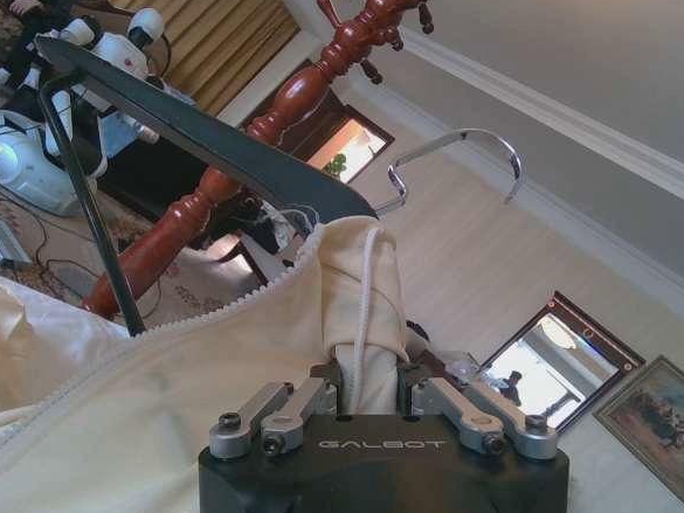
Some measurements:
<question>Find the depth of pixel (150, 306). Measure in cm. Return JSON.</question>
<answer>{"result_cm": 248.6}</answer>
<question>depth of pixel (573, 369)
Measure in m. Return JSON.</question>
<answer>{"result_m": 3.223}</answer>
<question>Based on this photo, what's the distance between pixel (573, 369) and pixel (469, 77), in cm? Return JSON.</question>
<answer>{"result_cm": 230.0}</answer>
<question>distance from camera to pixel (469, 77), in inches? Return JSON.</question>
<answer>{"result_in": 138.3}</answer>
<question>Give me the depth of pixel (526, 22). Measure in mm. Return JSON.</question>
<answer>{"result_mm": 2664}</answer>
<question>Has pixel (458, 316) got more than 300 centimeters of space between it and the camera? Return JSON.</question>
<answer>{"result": true}</answer>
